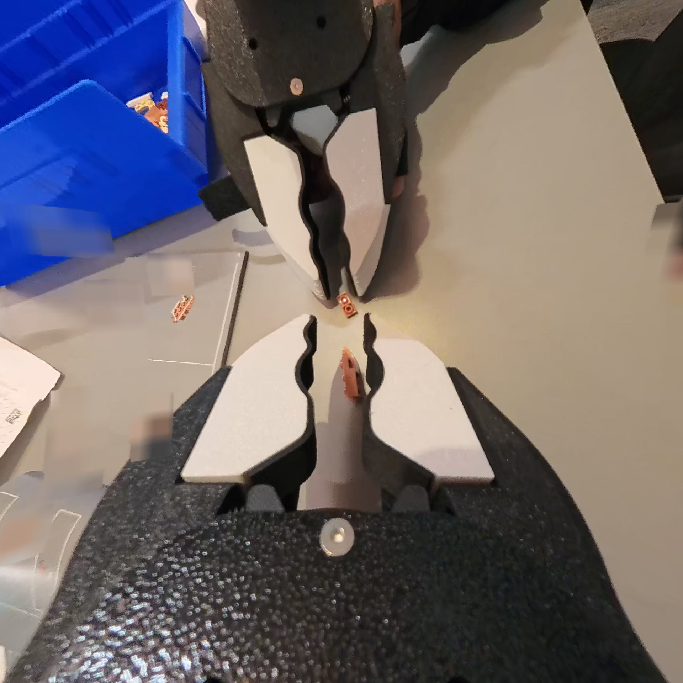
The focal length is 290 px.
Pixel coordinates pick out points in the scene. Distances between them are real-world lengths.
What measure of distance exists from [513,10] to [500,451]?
0.34 m

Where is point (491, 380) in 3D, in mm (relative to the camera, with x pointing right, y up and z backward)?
(82, -21, -158)

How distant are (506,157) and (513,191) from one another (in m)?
0.03

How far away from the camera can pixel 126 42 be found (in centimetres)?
28.4

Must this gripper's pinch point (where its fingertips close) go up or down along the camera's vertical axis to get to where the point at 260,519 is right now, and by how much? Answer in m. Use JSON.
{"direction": "down", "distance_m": 0.043}

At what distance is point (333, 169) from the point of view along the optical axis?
144 mm

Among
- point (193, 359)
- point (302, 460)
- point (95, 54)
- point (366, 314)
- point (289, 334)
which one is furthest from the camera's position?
point (95, 54)

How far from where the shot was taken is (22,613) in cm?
16.4

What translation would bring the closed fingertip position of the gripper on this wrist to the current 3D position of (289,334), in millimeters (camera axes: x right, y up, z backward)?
(-19, -8, 33)

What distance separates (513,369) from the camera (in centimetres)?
15.6

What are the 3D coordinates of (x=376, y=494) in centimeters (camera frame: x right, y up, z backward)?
(1.9, -8.5, -15.8)

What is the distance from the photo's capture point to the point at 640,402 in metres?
0.14

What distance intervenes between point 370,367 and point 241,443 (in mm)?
50

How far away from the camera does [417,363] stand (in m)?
0.10

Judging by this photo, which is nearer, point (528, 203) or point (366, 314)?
point (366, 314)

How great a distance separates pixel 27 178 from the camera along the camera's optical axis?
0.659ft

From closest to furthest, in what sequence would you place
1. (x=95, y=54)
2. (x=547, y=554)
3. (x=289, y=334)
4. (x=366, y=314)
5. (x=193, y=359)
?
(x=547, y=554) → (x=289, y=334) → (x=366, y=314) → (x=193, y=359) → (x=95, y=54)

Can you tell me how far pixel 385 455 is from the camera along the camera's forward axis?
68 millimetres

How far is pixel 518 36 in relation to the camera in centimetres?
21.4

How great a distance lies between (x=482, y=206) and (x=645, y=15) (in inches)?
65.19

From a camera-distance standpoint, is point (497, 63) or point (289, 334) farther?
point (497, 63)

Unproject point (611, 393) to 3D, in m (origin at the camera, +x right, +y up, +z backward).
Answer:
(0.134, -0.026, -0.142)

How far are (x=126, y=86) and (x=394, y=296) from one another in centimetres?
39.3

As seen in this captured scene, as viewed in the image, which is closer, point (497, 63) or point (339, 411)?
point (339, 411)

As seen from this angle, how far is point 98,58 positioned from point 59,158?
0.657 ft

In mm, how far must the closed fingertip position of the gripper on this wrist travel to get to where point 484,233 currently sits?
114

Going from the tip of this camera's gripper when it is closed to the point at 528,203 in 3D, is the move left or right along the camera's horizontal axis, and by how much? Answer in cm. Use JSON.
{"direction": "right", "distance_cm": 11.8}
